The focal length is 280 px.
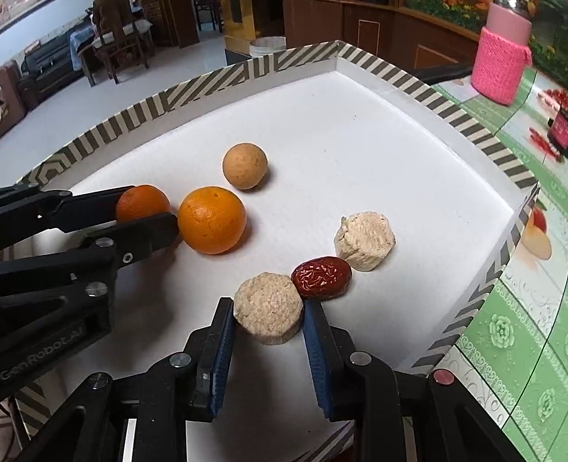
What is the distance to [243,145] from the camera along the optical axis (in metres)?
0.154

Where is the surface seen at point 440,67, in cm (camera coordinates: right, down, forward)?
(24.6, -25.1, 32.5)

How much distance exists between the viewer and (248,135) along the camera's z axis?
0.634ft

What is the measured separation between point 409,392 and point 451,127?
203mm

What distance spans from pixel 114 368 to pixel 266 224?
11.3 cm

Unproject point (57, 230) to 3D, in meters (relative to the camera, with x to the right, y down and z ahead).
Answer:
(-0.161, -0.002, 0.150)

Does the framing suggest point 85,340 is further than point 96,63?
No

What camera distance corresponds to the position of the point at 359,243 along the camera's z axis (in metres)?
0.130

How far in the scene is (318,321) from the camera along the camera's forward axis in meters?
0.100

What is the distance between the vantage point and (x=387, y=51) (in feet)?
3.569

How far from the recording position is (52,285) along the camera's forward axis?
0.070 m

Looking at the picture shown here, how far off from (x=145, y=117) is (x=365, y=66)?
199mm

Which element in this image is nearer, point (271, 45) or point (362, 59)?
point (362, 59)

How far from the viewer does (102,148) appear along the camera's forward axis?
16.3 cm

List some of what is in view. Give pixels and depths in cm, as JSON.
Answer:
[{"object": "red date", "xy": [322, 277], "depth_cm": 12.0}, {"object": "beige puffed cake", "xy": [267, 307], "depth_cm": 11.2}]

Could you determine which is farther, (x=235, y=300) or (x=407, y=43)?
(x=407, y=43)

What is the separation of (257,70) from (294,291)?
0.600ft

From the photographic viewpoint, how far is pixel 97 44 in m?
1.867
